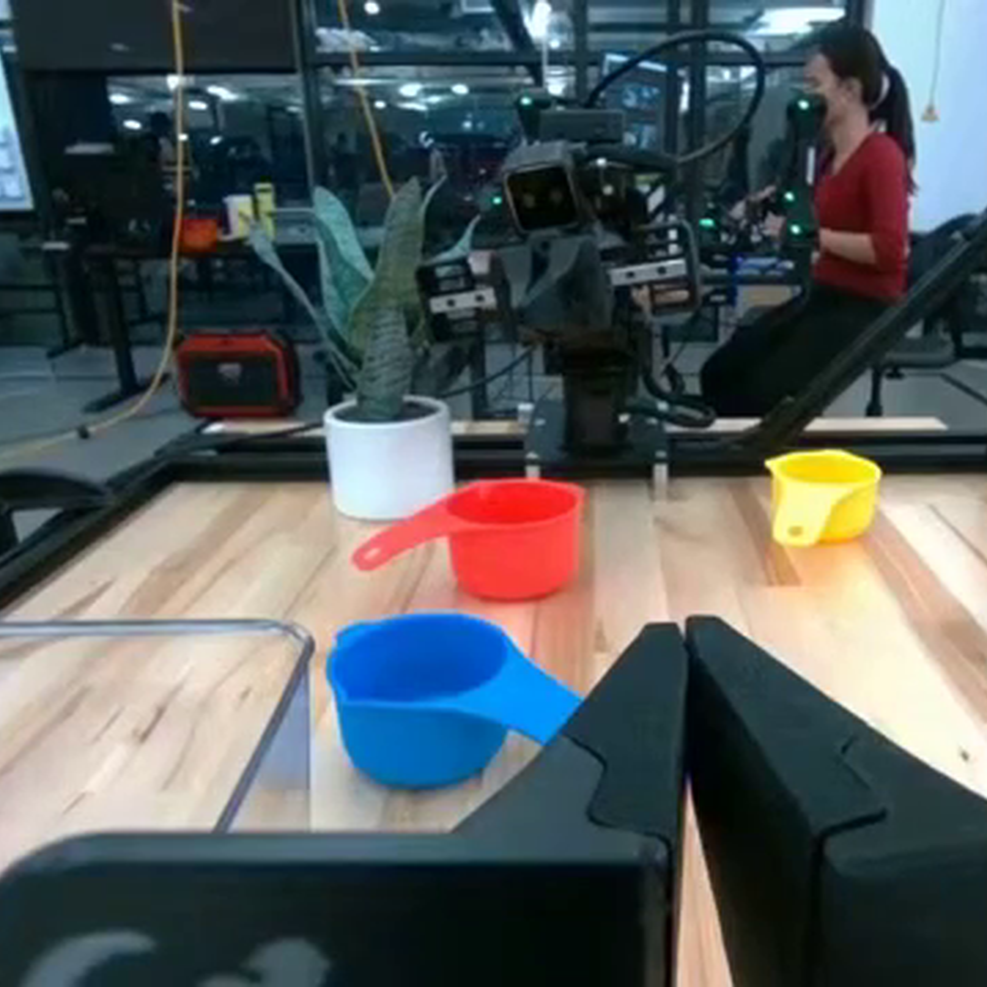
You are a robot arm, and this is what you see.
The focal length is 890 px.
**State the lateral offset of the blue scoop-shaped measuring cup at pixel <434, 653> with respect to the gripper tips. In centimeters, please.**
left 8.4

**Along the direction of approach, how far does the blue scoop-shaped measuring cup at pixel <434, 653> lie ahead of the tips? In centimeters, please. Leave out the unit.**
25.4

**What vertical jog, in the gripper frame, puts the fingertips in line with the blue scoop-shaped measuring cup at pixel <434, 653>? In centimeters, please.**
down 14.4

